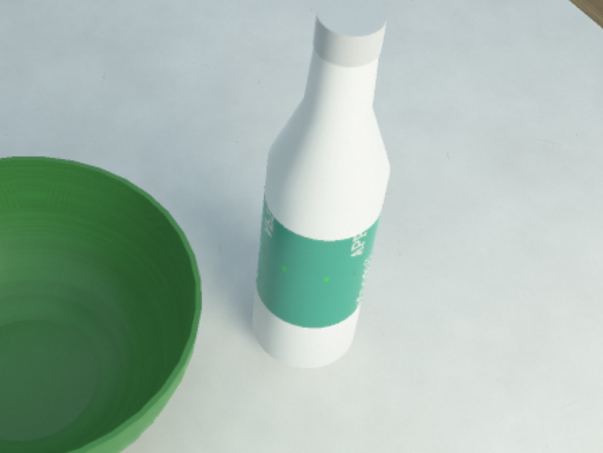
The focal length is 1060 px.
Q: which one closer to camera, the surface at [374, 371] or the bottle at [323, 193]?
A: bottle at [323, 193]
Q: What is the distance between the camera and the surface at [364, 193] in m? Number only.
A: 0.503
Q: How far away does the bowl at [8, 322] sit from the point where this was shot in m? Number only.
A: 0.602
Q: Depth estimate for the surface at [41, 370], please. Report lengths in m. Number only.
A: 0.585
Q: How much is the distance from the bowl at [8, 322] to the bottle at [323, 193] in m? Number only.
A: 0.219
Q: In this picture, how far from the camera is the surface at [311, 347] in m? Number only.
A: 0.591
